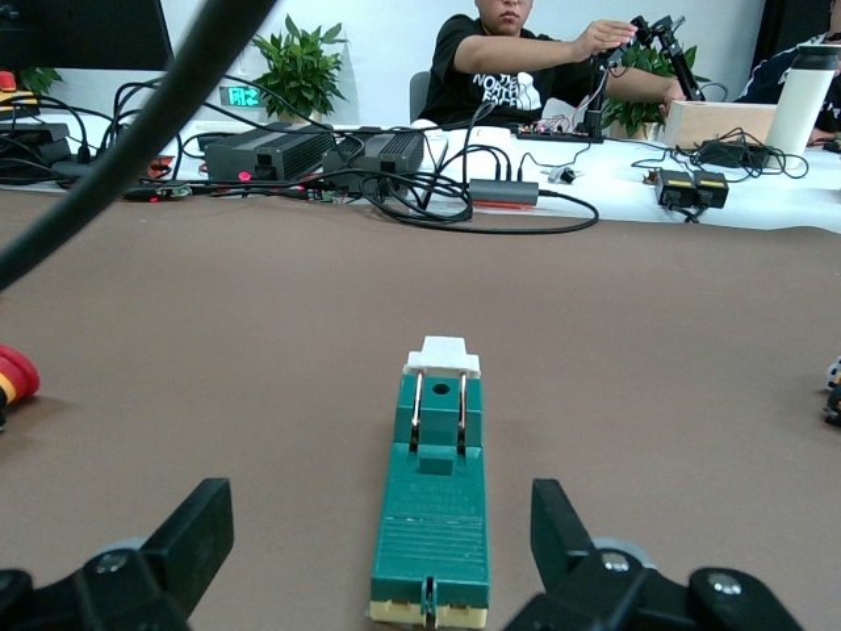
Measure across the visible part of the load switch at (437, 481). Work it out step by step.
Real size ≈ 4.2 cm
Edges: (387, 478), (485, 485)
Size in pixels = √((485 − 387)² + (485 − 478)²) = 98 px
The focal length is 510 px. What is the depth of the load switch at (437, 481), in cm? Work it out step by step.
Depth = focal length × real size ÷ size in pixels = 510 × 4.2 ÷ 98 = 21.9 cm
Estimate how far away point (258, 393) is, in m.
0.323
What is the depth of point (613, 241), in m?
0.581
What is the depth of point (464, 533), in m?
0.199
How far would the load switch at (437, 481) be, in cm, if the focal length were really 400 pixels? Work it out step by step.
Depth = focal length × real size ÷ size in pixels = 400 × 4.2 ÷ 98 = 17.1 cm
